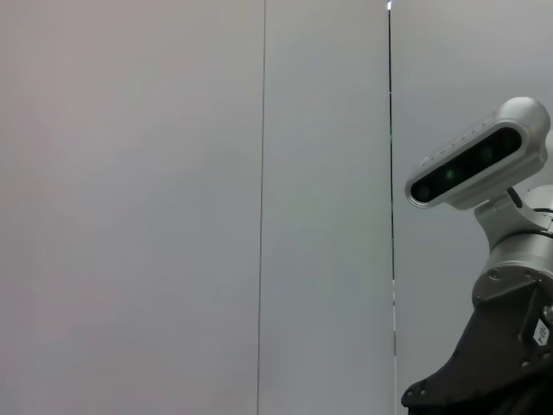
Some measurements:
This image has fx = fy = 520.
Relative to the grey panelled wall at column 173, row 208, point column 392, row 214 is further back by 43 cm.
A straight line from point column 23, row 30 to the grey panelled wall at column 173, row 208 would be 22 cm long.
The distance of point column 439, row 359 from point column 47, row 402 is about 68 cm.
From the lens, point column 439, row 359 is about 92 cm away.
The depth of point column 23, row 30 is 46 cm.
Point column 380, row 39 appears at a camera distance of 102 cm.
